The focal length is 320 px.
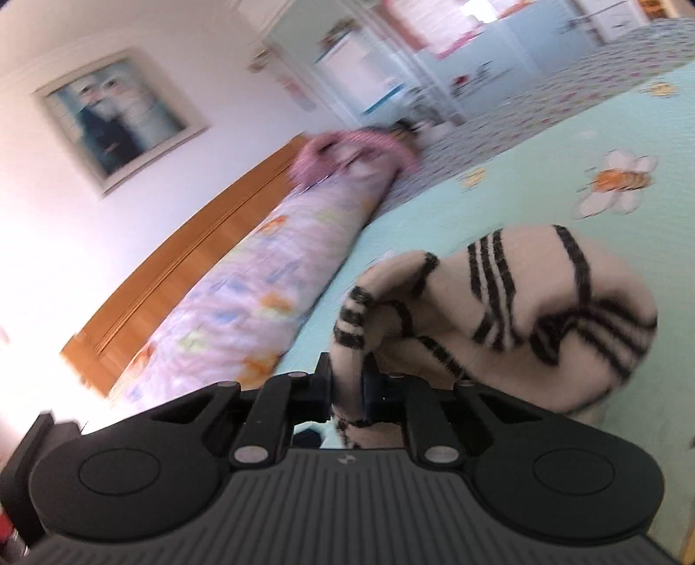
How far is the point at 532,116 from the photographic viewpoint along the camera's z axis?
841 millimetres

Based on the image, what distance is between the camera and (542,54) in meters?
1.49

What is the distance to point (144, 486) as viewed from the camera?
43 millimetres

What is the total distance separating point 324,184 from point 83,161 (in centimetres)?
121.8

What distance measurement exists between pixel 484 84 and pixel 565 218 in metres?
2.05

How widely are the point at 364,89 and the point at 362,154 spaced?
4.597ft

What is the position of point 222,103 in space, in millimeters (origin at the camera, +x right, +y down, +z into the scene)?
(-797, -1137, 1695)

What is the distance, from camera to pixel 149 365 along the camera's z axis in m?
0.70

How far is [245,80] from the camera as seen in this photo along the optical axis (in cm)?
185.7

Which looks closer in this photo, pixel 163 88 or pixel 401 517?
pixel 401 517

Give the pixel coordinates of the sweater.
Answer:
(499,313)

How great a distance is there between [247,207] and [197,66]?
121.4cm

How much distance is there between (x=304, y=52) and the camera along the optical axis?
2.15 m

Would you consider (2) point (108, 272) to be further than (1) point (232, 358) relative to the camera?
Yes

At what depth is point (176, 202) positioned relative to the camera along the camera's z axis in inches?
54.66

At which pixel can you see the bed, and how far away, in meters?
(542, 183), 0.534 meters

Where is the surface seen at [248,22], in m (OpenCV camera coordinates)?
(-0.886, -2.287, 2.034)

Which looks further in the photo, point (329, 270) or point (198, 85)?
point (198, 85)

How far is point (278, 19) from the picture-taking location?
77.16 inches
